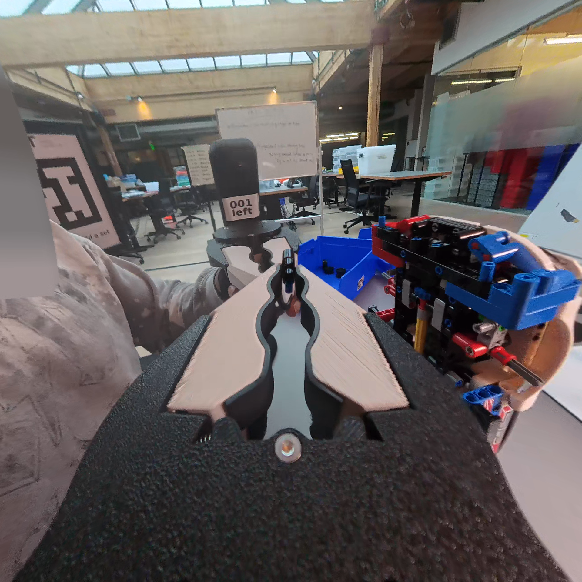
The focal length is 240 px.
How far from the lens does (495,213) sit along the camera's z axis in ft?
13.22

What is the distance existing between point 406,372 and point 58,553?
8.3 cm

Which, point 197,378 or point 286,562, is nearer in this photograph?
point 286,562

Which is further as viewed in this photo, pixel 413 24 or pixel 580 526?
pixel 413 24

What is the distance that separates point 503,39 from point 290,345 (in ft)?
18.92

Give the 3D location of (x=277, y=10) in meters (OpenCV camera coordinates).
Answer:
(-0.231, -4.709, 4.094)

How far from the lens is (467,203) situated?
4.89 meters

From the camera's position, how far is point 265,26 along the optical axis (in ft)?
13.65

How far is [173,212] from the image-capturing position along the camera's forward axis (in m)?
4.40

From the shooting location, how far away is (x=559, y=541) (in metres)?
0.21

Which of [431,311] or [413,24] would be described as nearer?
[431,311]

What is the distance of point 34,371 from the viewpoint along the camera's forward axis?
0.21m

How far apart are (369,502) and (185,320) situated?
43.4 cm

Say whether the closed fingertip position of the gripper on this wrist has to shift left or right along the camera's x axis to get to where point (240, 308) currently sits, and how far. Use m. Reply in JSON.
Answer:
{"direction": "left", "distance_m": 0.020}

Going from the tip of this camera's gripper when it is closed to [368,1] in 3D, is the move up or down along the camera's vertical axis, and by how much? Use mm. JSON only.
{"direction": "up", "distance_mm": 5007}

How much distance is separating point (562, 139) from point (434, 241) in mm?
4943

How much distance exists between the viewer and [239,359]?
0.08 m

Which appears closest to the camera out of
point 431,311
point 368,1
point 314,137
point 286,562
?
point 286,562

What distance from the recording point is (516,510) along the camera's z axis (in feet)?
0.15

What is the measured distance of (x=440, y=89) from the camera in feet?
16.25

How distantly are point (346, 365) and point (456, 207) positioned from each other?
5.90 metres

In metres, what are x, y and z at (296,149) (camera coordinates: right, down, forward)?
(0.051, -1.349, 2.335)

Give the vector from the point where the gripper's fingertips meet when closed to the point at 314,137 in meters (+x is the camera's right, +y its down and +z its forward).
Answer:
(0.220, -1.439, 2.159)

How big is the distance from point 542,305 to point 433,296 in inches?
2.20

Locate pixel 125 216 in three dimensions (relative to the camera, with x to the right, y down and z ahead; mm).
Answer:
(-2243, -1010, 3300)

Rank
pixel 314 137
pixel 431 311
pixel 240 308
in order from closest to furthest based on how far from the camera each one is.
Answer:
1. pixel 240 308
2. pixel 431 311
3. pixel 314 137

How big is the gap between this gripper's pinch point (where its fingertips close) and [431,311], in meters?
0.10
